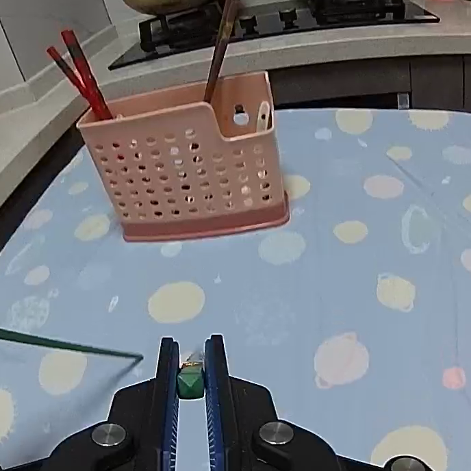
Is the pink perforated utensil basket at (x=185, y=168) skinnier than 3 inches?
=> No
Answer up or down. In the frame, which way is the blue planet-print cloth at (x=428, y=307) from the pink perforated utensil basket at (x=185, y=168)?
=> down
If the robot picked up the blue planet-print cloth at (x=428, y=307), which horizontal direction would it need to carry it to reach the pink perforated utensil basket at (x=185, y=168)?
=> left
